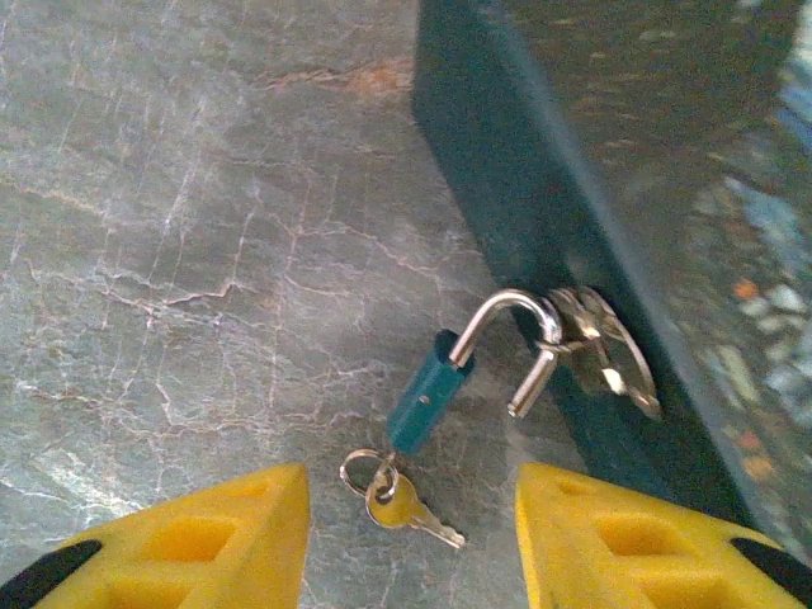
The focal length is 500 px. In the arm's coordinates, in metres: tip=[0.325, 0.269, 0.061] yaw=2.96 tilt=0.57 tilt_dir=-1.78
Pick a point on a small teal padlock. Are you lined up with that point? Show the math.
Small teal padlock: at (424, 402)
Where the gripper would land: (410, 458)
Error right in the image ≈ 0.004 m
Error up in the image ≈ 0.014 m
Image right, in the arm's axes = (cos(yaw), sin(yaw)) = (cos(2.96), sin(2.96)) = (-0.984, 0.181)
Image up, in the arm's axes = (-sin(yaw), cos(yaw)) = (-0.181, -0.984)
Move = error right × image right + error up × image up = 0.004 × (-0.984, 0.181) + 0.014 × (-0.181, -0.984) = (-0.006, -0.013) m
Target = tip + move = (0.325, 0.269) + (-0.006, -0.013) = (0.319, 0.256) m
Length of the move = √((-0.006)² + (-0.013)²) = 0.014 m
Lined up (within 0.02 m)? 0.014 < 0.02, so yes
